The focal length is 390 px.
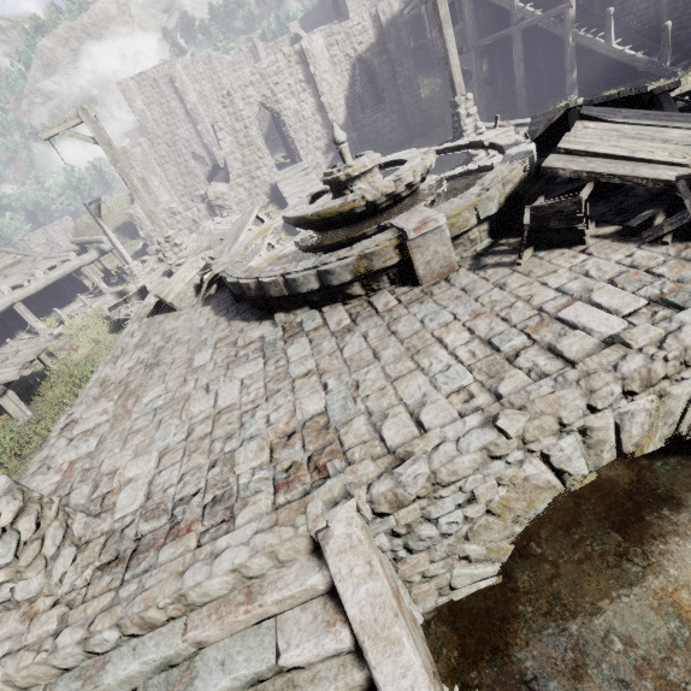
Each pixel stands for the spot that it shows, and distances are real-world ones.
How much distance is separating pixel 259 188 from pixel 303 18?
46.1 m

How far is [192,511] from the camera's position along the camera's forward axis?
344cm

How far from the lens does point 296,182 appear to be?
23925 millimetres

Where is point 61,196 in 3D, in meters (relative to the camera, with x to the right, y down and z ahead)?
(-49.83, -26.24, 67.10)

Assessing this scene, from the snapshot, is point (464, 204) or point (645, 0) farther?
point (645, 0)

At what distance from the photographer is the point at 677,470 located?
3.65m

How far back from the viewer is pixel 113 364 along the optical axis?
7.35m

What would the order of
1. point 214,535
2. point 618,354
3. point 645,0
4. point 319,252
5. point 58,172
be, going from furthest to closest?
point 58,172, point 645,0, point 319,252, point 214,535, point 618,354

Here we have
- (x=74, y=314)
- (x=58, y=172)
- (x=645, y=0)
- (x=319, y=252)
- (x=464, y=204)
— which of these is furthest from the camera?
(x=58, y=172)

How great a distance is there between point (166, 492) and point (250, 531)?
1368 millimetres

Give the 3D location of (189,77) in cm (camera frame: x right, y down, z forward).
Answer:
(-1556, -2682, 3781)

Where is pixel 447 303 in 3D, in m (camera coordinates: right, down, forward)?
(1.22, -0.50, 4.60)

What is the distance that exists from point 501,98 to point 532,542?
82.4 feet

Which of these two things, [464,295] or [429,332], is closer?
[429,332]

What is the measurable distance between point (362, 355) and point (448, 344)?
3.19ft

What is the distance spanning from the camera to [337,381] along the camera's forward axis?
4187 mm

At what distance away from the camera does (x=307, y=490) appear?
3.13 metres

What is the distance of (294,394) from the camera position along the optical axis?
4301 mm

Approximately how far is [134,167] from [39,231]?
2766cm

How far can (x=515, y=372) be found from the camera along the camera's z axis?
3.22 metres

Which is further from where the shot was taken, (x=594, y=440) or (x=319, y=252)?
(x=319, y=252)

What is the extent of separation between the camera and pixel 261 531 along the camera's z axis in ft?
9.34

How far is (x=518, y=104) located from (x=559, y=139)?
584 inches
